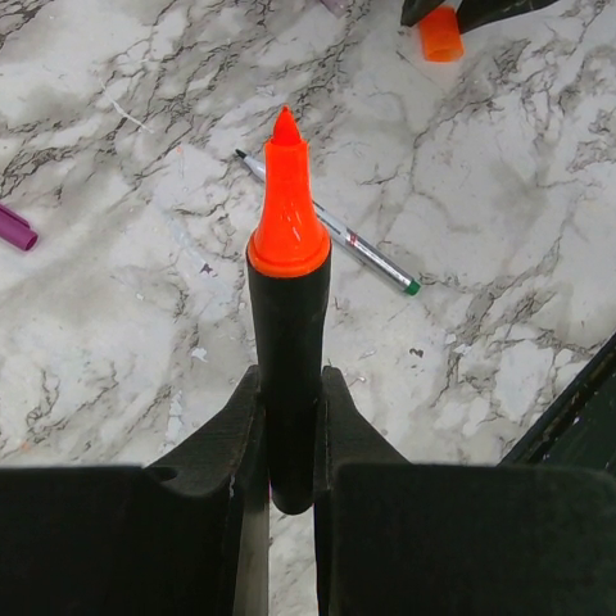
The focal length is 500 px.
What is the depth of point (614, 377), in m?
0.363
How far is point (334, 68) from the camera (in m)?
0.316
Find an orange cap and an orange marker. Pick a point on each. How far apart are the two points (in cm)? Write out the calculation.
Orange cap: pixel (440, 37), depth ~ 33.1 cm
Orange marker: pixel (289, 244), depth ~ 9.2 cm
Offset in the image plane ~ 19.1 cm
Depth offset = 33.1 - 9.2 = 23.9 cm
Distance = sqrt(offset in the image plane**2 + depth offset**2) = sqrt(19.1**2 + 23.9**2) = 30.6 cm
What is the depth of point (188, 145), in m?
0.283
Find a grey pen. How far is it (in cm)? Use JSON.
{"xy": [344, 236], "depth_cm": 30.0}
